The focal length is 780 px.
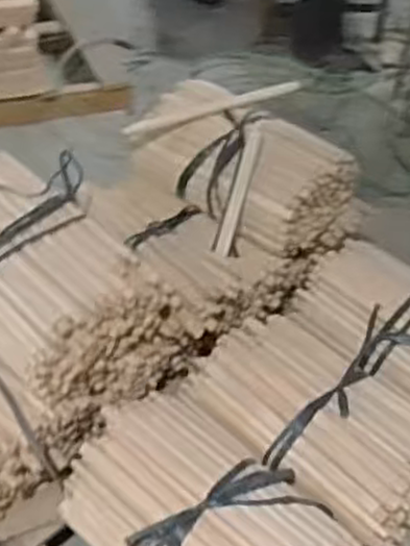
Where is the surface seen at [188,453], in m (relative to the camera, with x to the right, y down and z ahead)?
(-0.028, 0.301, 1.292)

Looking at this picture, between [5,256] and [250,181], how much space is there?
56.0 centimetres

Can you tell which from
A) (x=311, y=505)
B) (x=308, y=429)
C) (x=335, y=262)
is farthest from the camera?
(x=335, y=262)

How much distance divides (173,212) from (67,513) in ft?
2.300

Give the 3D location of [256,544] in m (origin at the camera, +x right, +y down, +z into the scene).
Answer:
(0.076, 0.405, 1.150)

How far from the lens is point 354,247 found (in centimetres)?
173.0

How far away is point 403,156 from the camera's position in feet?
8.196

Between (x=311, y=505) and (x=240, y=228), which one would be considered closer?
(x=311, y=505)

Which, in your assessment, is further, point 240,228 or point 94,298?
point 240,228

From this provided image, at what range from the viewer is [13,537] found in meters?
1.357

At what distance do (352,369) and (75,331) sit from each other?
559 millimetres

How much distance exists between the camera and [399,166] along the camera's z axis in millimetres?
2461

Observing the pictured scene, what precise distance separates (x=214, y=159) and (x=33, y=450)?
2.401 feet

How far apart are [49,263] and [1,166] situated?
0.361 meters

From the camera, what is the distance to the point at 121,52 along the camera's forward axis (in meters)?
2.795

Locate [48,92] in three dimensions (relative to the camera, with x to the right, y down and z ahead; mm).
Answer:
(-500, -578, 2531)

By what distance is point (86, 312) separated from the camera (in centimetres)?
126.9

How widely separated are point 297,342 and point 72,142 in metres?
1.293

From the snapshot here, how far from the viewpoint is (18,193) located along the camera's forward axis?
1520mm

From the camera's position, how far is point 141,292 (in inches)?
52.85

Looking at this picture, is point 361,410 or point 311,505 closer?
point 311,505

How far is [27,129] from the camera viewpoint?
8.352 ft

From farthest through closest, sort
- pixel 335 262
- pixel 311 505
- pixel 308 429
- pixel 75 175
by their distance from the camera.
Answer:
pixel 335 262
pixel 75 175
pixel 308 429
pixel 311 505
